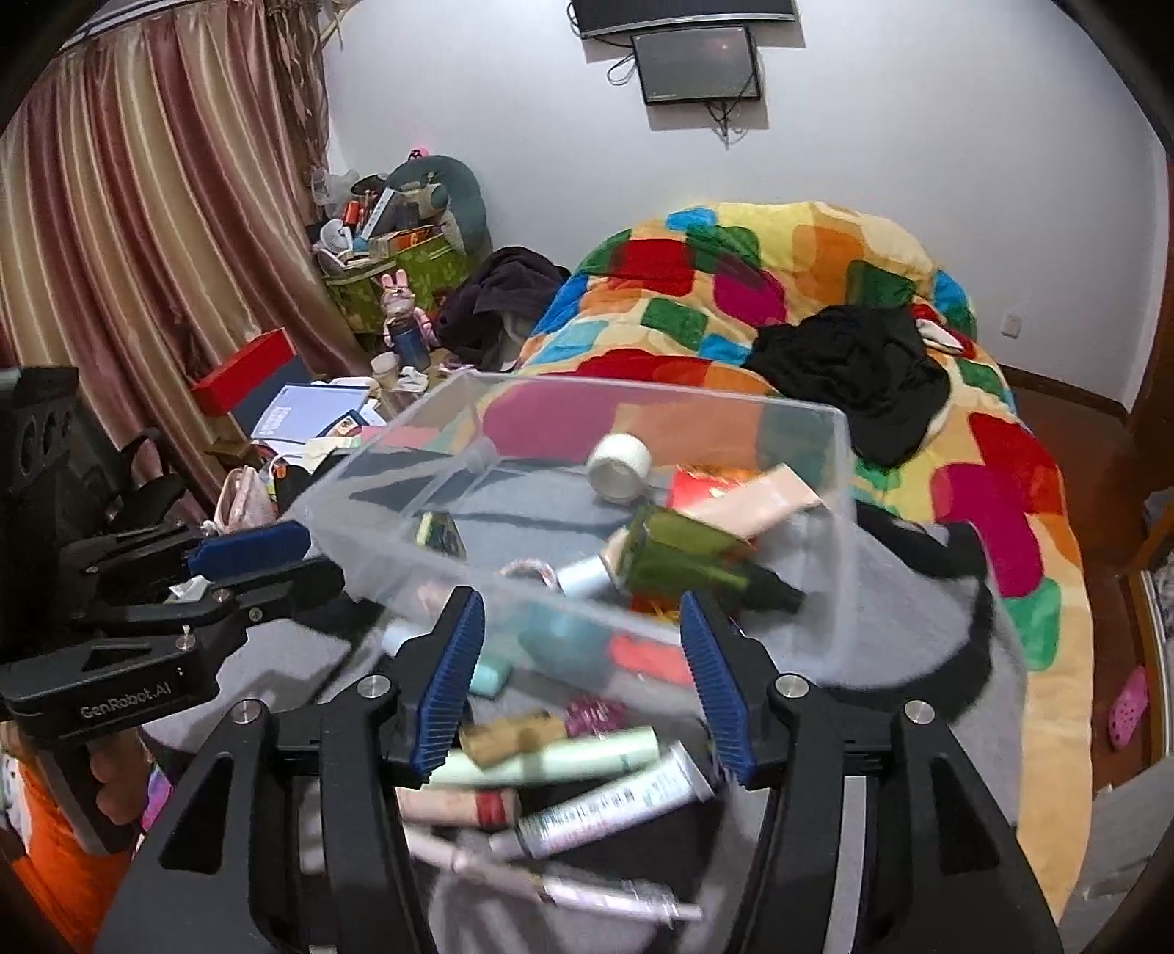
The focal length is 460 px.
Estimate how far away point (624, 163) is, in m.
1.336
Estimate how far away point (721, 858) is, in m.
0.122
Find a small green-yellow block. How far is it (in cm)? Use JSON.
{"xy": [441, 536], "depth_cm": 24.2}
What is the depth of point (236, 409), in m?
0.868
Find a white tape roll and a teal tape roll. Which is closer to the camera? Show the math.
White tape roll: at (621, 463), depth ≈ 26.8 cm
Teal tape roll: at (562, 635), depth ≈ 16.2 cm
Compare the depths: 16.2 < 26.8
Answer: teal tape roll
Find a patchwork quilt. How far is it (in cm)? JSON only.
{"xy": [771, 294], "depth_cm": 68.8}
